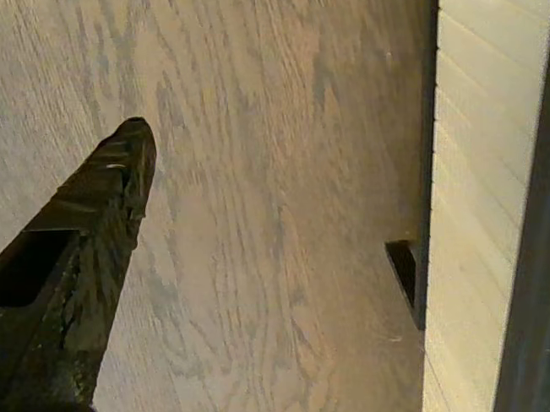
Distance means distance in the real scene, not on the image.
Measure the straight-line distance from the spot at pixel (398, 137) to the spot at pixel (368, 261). about 13.1 centimetres
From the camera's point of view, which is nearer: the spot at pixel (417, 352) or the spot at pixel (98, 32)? the spot at pixel (98, 32)
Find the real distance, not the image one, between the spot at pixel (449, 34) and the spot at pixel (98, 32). about 24.0 centimetres
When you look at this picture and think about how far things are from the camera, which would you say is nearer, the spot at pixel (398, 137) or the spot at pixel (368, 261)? the spot at pixel (398, 137)
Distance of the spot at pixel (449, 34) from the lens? about 26.3 centimetres
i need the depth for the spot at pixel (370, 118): about 43.7 centimetres
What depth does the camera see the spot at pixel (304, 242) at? about 49.7 centimetres
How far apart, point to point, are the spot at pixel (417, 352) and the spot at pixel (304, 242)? about 20.9 centimetres
